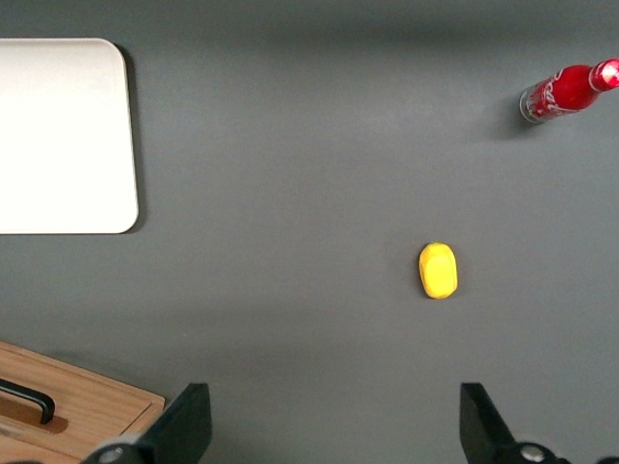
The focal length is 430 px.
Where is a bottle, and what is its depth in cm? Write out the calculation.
Pixel: (573, 88)
Endpoints: (564, 70), (583, 108)
Size in pixels = √((583 - 564)² + (108 - 70)²) = 42 px
True size ≈ 4.8 cm
Depth = focal length · true size / size in pixels = 430 · 4.8 / 42 = 49.1 cm
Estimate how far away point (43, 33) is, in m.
0.572
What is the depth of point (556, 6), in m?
0.565
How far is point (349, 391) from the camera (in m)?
0.658
